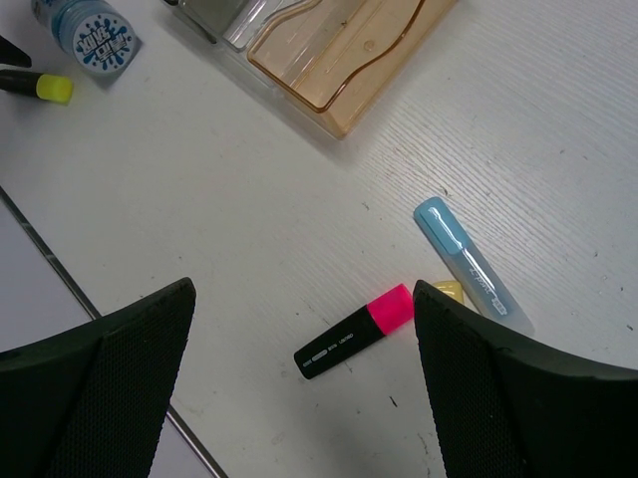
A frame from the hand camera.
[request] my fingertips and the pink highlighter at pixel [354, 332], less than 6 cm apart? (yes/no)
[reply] no
